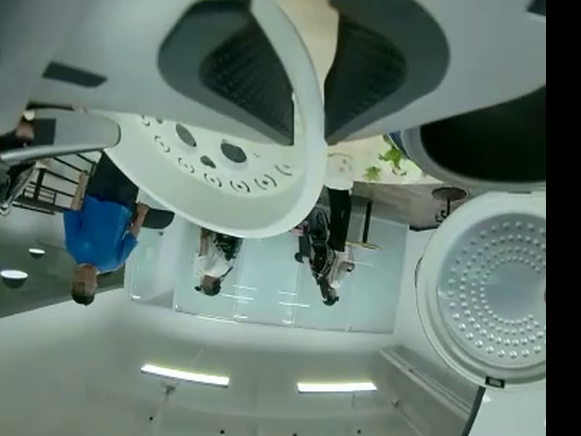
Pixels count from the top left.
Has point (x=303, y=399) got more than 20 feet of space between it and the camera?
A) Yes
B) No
B

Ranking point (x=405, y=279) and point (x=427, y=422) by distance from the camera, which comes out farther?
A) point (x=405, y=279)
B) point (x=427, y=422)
A

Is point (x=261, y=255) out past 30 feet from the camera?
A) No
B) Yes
A

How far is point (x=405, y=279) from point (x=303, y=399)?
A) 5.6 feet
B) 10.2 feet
B

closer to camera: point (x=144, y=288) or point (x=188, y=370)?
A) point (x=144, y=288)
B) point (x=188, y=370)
B

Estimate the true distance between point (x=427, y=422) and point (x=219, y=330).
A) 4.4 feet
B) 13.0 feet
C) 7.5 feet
B

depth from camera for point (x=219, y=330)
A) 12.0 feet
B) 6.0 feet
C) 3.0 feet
A

